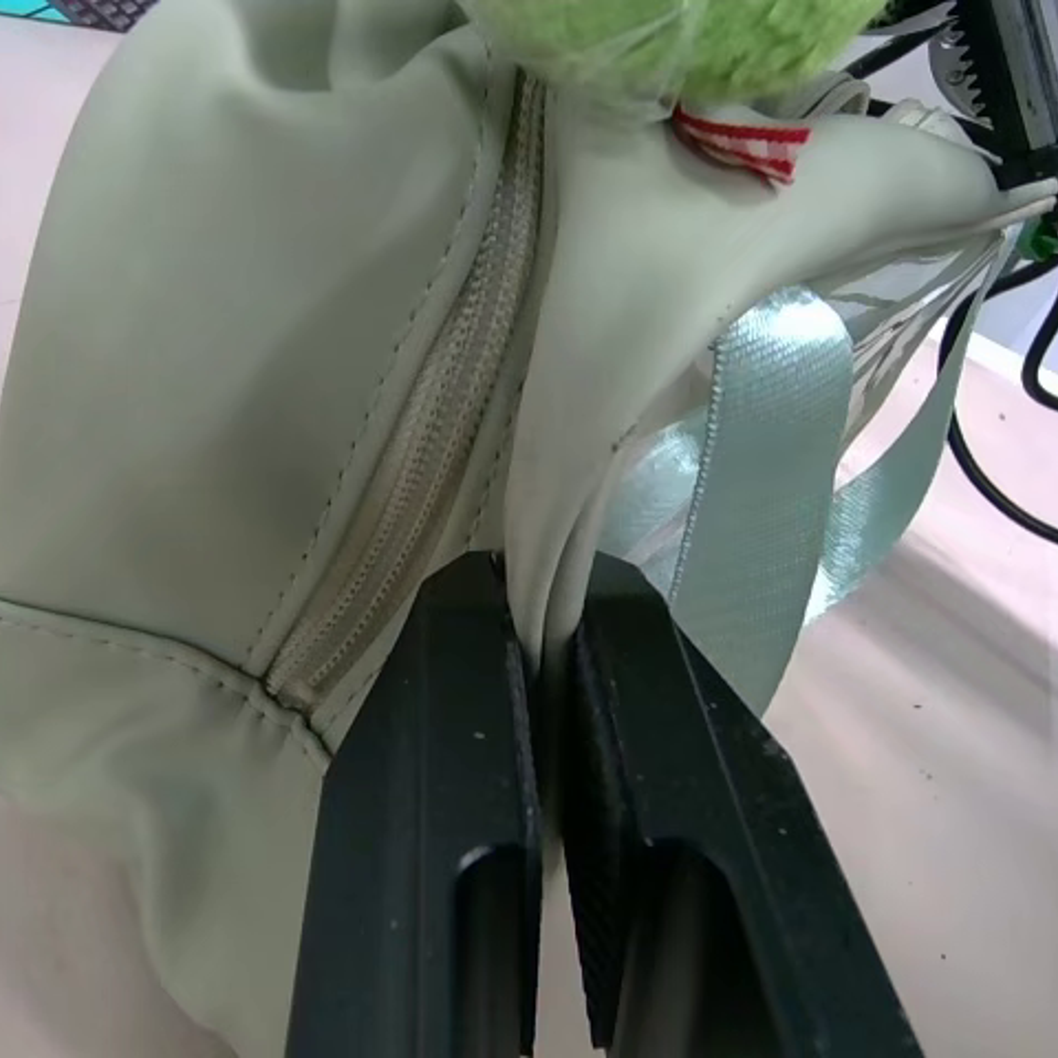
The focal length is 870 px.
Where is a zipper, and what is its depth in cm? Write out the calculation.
Location: (378, 571)
Edge pixels: (309, 711), (541, 158)
Size in pixels = √((541 − 309)² + (711 − 158)²) = 600 px
True size ≈ 7.1 cm
Distance from the camera = focal length × true size ÷ size in pixels = 870 × 7.1 ÷ 600 = 10.3 cm
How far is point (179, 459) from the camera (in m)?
0.106
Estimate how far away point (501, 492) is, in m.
0.092
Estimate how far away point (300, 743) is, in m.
0.113
